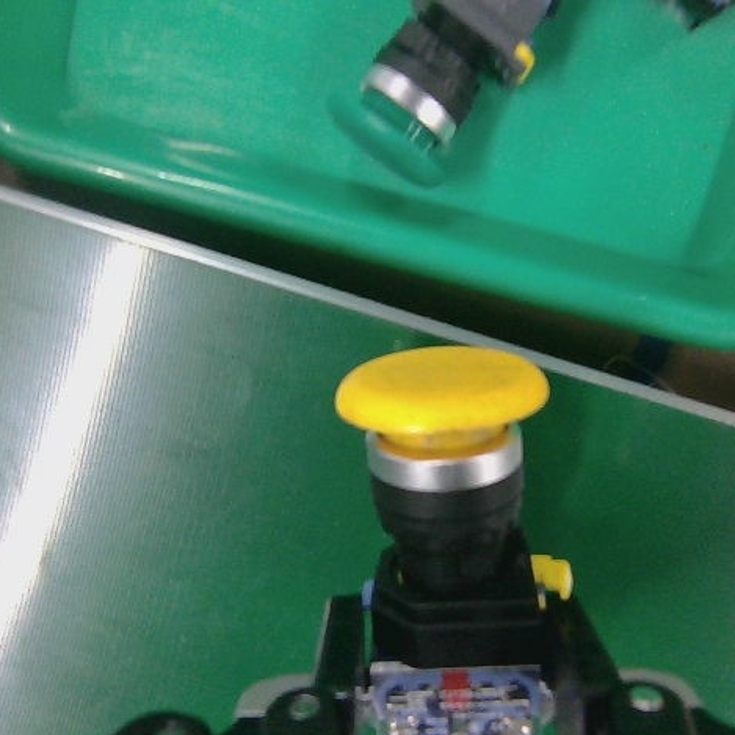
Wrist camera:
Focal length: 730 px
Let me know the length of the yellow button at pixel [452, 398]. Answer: 0.04 meters
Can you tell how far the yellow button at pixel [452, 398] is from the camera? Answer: 0.13 meters
